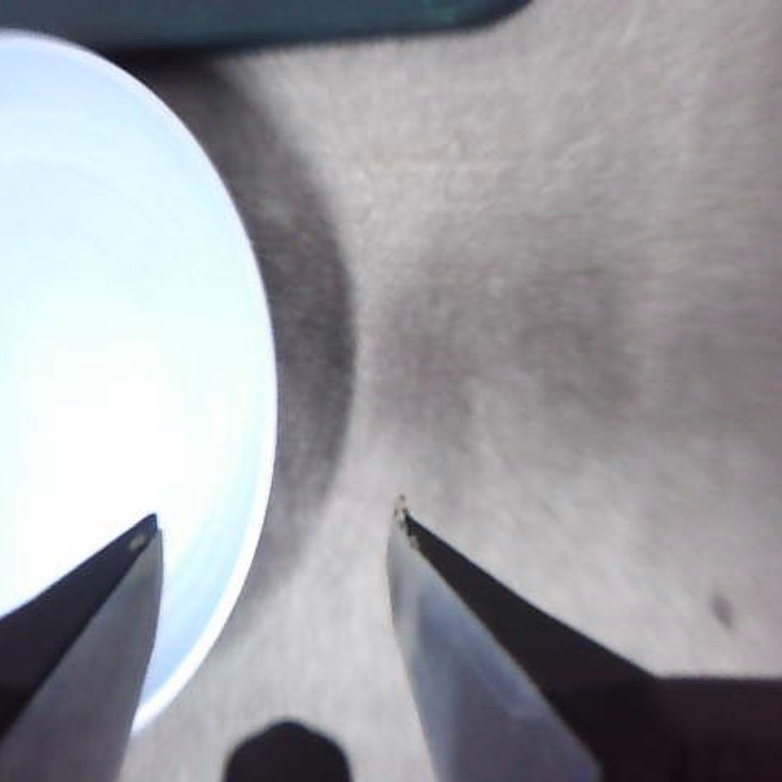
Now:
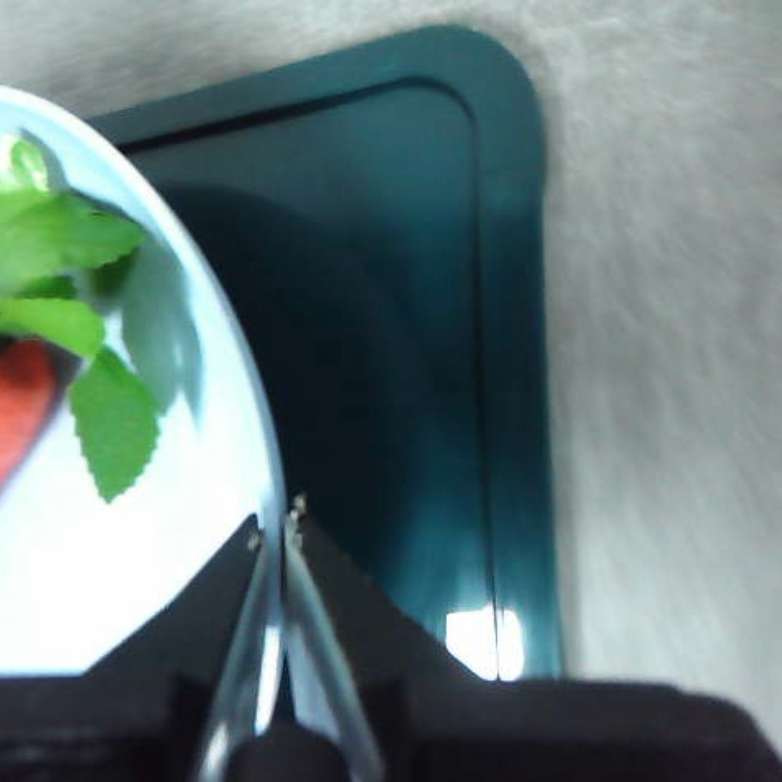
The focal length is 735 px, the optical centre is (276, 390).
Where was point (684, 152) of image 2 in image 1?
out of view
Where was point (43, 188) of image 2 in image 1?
out of view
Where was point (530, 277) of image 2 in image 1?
out of view
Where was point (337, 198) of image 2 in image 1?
out of view
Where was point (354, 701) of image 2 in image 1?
on the gripper
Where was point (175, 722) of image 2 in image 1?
on the gripper
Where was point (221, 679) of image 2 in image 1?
on the gripper
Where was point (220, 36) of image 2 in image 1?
out of view
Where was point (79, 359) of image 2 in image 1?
out of view
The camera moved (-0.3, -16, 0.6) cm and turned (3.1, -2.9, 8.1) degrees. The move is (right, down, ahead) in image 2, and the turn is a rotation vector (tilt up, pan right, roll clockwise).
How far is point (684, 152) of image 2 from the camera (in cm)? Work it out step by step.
Same point in image 1: out of view, so can't triangulate
Depth ≈ 14.6 cm
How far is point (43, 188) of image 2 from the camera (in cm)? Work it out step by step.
Same point in image 1: out of view, so can't triangulate
Depth ≈ 16.1 cm
